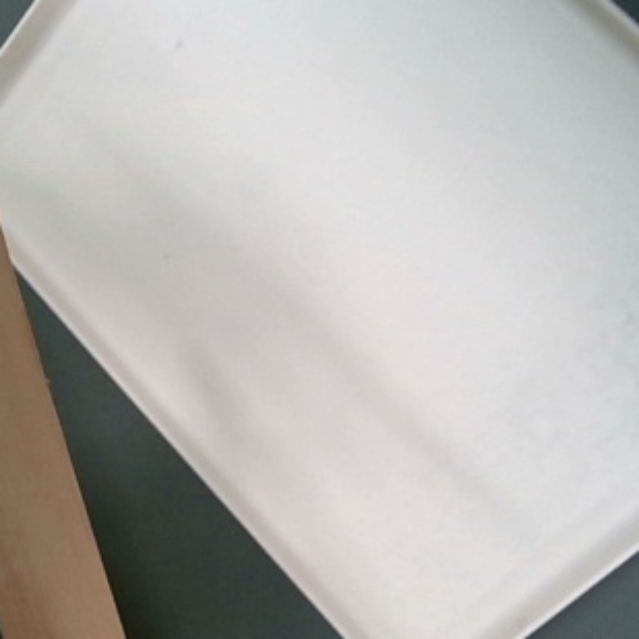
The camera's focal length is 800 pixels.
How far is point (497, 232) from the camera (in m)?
0.347
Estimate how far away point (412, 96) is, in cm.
35.2
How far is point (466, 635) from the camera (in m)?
0.371
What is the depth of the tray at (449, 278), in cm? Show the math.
Actual span ≈ 27.2 cm
Edge pixels: (162, 429), (627, 19)
Span in the image = √((627 − 162)² + (429 − 19)²) = 620 px
Distance = focal length × actual span / span in the image = 800 × 27.2 / 620 = 35.1 cm
